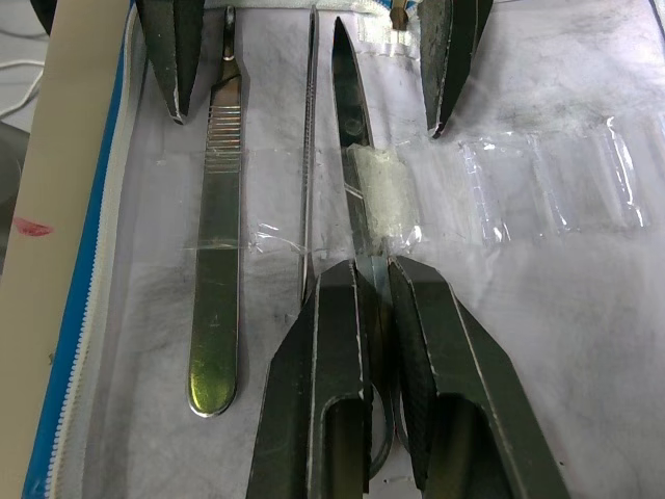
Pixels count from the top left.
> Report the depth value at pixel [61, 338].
It's roughly 85 mm from the lens.
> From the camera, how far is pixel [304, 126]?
Estimated at 120 mm.
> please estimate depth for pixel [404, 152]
Estimated at 118 mm.
